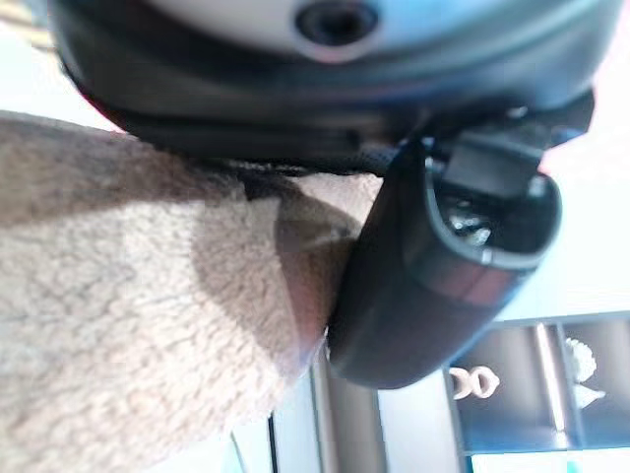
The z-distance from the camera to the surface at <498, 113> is 5.4 centimeters.
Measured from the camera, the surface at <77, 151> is 5.7 centimeters away.
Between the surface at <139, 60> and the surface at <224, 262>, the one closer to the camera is the surface at <139, 60>.
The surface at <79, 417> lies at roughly 4.9 centimeters from the camera.
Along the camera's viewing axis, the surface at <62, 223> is 5.2 centimeters out.
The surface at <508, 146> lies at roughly 5.4 centimeters from the camera.
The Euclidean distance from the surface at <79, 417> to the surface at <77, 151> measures 4.8 centimeters.
